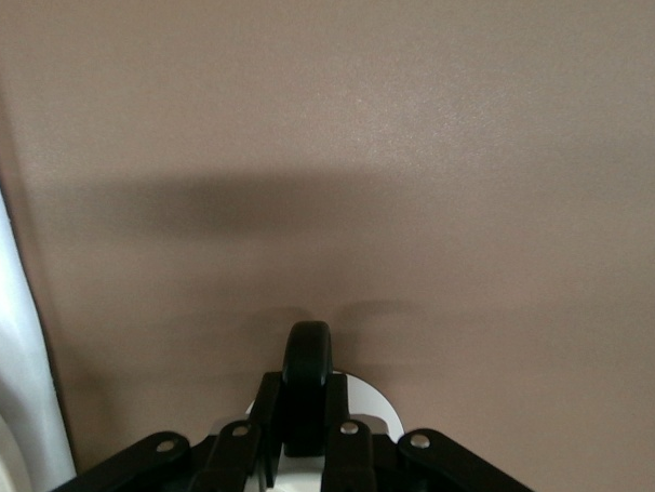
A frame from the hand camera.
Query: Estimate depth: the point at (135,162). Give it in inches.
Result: Looks like 7.7 in.
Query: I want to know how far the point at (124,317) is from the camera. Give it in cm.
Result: About 21.1 cm.
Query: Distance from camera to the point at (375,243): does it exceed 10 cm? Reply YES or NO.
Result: YES
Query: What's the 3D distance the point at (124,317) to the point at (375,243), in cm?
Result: roughly 13.1 cm
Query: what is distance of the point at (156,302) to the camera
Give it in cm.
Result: The camera is 21.0 cm from the point at (156,302).
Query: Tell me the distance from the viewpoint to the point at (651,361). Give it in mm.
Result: About 213 mm.
